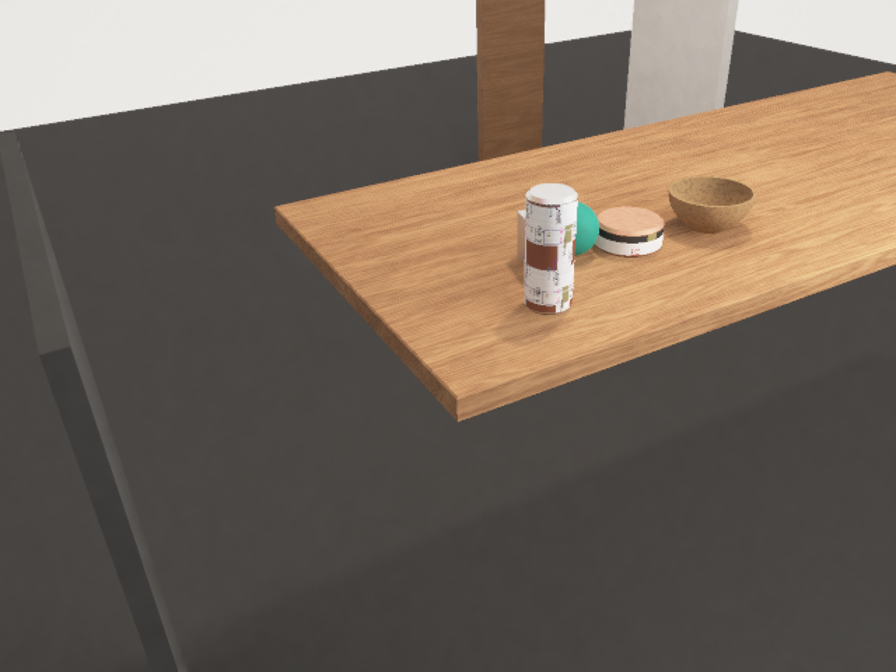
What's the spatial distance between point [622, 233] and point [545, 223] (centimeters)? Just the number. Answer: 19.2
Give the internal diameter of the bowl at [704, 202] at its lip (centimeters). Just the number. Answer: 10.0
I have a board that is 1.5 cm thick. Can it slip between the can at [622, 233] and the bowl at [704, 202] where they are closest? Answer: yes
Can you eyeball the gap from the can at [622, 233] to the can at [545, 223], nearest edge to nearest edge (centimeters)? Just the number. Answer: 12.1
